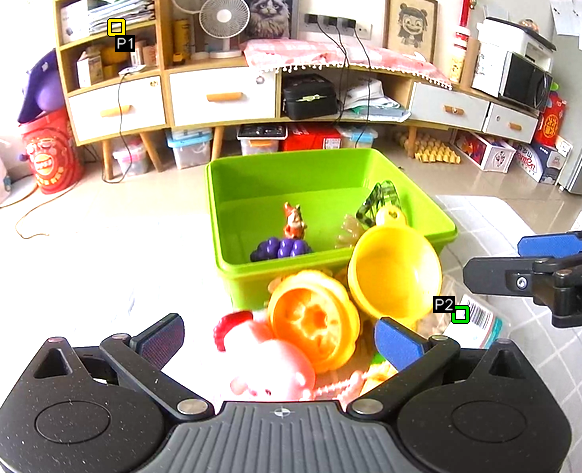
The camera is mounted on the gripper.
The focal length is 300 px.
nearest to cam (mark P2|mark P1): Mark P2.
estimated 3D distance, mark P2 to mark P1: 109.8 centimetres.
